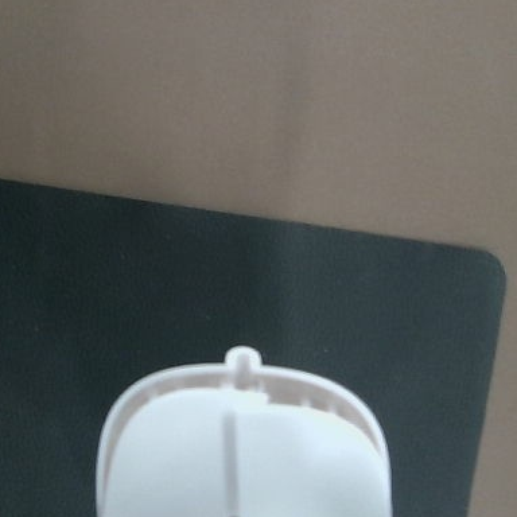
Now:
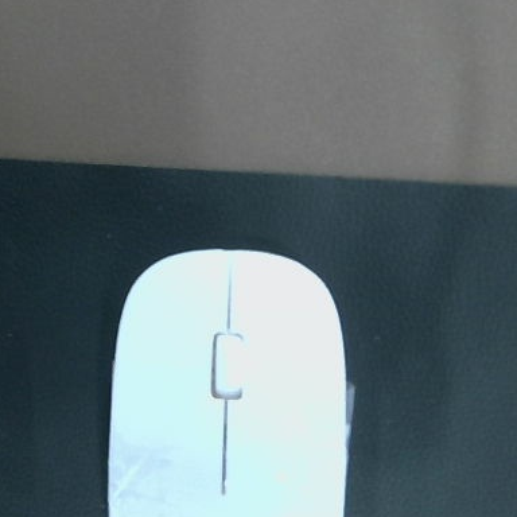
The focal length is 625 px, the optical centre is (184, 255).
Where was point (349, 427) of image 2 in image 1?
hidden
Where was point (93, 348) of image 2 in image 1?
[104, 344]
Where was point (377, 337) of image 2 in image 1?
[327, 347]
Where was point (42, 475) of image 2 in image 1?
[50, 448]
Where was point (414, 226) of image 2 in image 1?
[359, 265]
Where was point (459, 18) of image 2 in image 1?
[400, 116]
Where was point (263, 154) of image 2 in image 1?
[251, 201]
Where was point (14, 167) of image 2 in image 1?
[53, 194]
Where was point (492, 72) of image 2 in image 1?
[421, 157]
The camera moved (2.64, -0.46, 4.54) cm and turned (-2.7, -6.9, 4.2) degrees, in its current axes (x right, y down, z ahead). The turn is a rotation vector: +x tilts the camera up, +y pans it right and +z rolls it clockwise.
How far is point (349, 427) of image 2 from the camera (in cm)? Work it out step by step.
Match in image 1: hidden, so can't triangulate
Depth ≈ 17.2 cm
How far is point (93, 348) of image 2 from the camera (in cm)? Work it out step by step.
Match in image 1: (104, 344)
Lens distortion: small
With the camera's turn undone = (104, 344) rotated by (2.7, 6.9, -4.2) degrees = (185, 316)
Disparity in x = 185 − 93 = 92 px
Pixels from centre = 185 − 184 = 1 px
Depth = (focal length × move right − pixels from centre × move ahead) / disparity = (625 × 2.64 − 1 × 4.54) / 92 = (1650 − 4.54) / 92 = 1645.46 / 92 = 17.9 cm
